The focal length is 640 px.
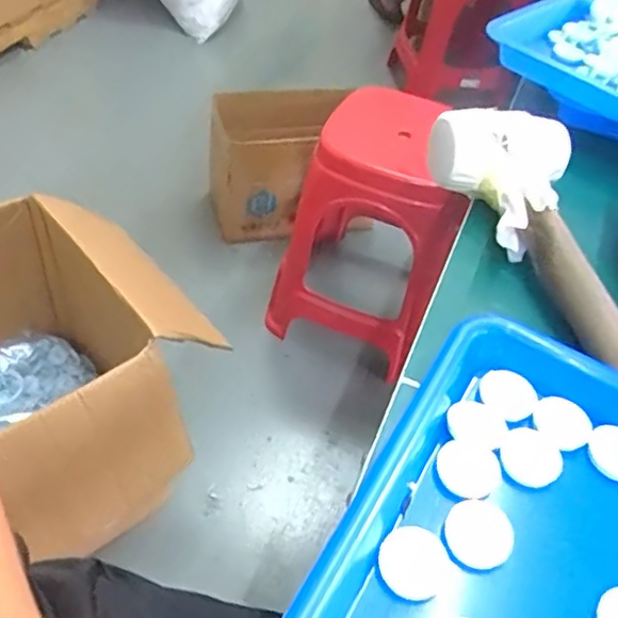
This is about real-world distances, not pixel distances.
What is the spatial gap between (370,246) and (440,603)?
4.495 ft

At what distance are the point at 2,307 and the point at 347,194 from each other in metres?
0.62

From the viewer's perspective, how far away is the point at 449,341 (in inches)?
14.20

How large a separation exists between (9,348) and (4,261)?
15.0 centimetres

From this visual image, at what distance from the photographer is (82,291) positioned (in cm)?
97.6

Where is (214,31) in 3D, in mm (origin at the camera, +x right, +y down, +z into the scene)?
(-335, -987, 2251)

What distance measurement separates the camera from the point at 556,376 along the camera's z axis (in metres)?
0.36

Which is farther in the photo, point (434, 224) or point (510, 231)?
point (434, 224)

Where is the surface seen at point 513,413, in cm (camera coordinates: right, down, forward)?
(11.3, 5.8, 35.2)

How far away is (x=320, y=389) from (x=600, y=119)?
0.82 m

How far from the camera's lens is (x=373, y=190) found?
105.7cm

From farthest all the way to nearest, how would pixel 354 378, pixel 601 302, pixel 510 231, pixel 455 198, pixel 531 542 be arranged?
pixel 354 378
pixel 455 198
pixel 510 231
pixel 601 302
pixel 531 542

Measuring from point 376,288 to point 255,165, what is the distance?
0.39m

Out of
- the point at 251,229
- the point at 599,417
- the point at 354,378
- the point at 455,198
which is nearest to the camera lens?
the point at 599,417

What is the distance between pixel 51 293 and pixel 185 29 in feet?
5.05

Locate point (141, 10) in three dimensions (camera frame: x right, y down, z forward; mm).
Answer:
(-621, -1107, 2347)

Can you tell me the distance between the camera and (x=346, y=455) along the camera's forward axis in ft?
3.85

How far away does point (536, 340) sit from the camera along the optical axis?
358 mm

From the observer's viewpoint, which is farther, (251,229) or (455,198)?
(251,229)

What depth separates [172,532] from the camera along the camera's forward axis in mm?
1044

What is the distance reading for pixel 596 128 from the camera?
606 mm

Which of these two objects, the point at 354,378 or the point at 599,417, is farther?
the point at 354,378

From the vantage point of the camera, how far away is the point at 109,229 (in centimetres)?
100.9
